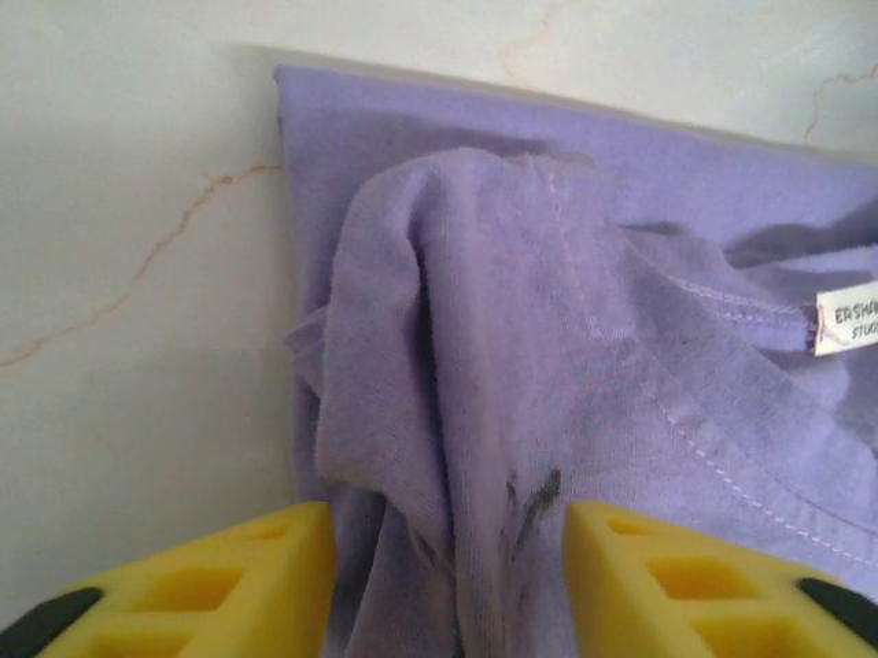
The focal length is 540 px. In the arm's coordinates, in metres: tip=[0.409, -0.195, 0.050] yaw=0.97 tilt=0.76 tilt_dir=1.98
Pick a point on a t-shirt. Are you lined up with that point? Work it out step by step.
T-shirt: pixel (453, 411)
Spot straight below the gripper: (448, 528)
Gap right in the picture ≈ -0.002 m
Gap up in the picture ≈ 0.019 m
Picture right, in the arm's axes = (cos(yaw), sin(yaw)) = (cos(0.97), sin(0.97)) = (0.565, 0.825)
Picture up, in the arm's axes = (-sin(yaw), cos(yaw)) = (-0.825, 0.565)
Move = gap right × picture right + gap up × picture up = -0.002 × (0.565, 0.825) + 0.019 × (-0.825, 0.565) = (-0.017, 0.009) m
Goal = tip + move = (0.409, -0.195) + (-0.017, 0.009) = (0.392, -0.186) m
Distance to move = √((-0.017)² + 0.009²) = 0.019 m
Lined up (within 0.02 m)? 0.019 < 0.02, so yes
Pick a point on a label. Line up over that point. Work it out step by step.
Label: pixel (847, 317)
Spot straight below the gripper: (448, 528)
Gap right in the picture ≈ 0.134 m
Gap up in the picture ≈ 0.047 m
Picture right, in the arm's axes = (cos(yaw), sin(yaw)) = (cos(0.97), sin(0.97)) = (0.565, 0.825)
Picture up, in the arm's axes = (-sin(yaw), cos(yaw)) = (-0.825, 0.565)
Move = gap right × picture right + gap up × picture up = 0.134 × (0.565, 0.825) + 0.047 × (-0.825, 0.565) = (0.037, 0.137) m
Goal = tip + move = (0.409, -0.195) + (0.037, 0.137) = (0.446, -0.058) m
Distance to move = √(0.037² + 0.137²) = 0.142 m
Lined up to begin with (within 0.02 m)? 0.142 ≥ 0.02, so no
